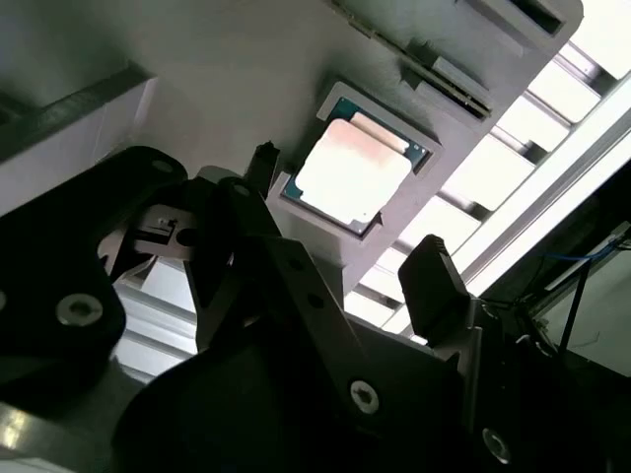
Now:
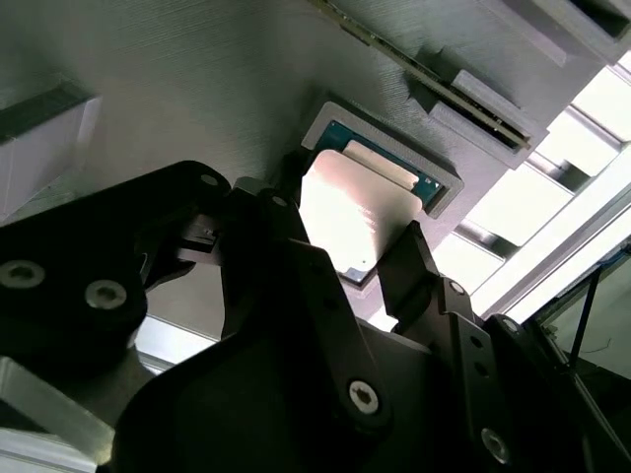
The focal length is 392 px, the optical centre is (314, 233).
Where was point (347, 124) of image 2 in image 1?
[353, 100]
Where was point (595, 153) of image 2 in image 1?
[550, 132]
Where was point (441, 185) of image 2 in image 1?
[426, 151]
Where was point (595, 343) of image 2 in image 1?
[584, 337]
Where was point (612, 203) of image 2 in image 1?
[567, 172]
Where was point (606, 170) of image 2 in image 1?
[561, 147]
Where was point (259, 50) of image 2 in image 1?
[285, 41]
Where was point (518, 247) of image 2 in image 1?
[491, 212]
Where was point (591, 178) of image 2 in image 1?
[548, 153]
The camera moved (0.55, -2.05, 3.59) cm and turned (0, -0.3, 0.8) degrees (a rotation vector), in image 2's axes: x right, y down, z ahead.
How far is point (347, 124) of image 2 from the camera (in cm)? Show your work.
Same point in image 1: (353, 100)
Lens distortion: small
Corrected for the turn = (353, 100) rotated by (0, 0.3, -0.8) degrees = (353, 99)
Disparity in y = 99 - 124 = -25 px
Pixels from centre = 99 - 233 = -134 px
Depth = (focal length * move down - pixels from centre * move ahead) / disparity = (392 * (-2.05) - (-134) * 3.59) / (-25) = (-803.6 - (-481.06)) / (-25) = -322.54 / (-25) = 12.9 cm
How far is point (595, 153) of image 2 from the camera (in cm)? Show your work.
Same point in image 1: (550, 132)
Lens distortion: small
Corrected for the turn = (550, 132) rotated by (0, 0.3, -0.8) degrees = (551, 128)
Disparity in x = 551 - 595 = -44 px
Pixels from centre = 551 - 314 = 237 px
Depth = (focal length * move right - pixels from centre * move ahead) / disparity = (392 * 0.55 - 237 * 3.59) / (-44) = (215.6 - 850.83) / (-44) = -635.23 / (-44) = 14.4 cm
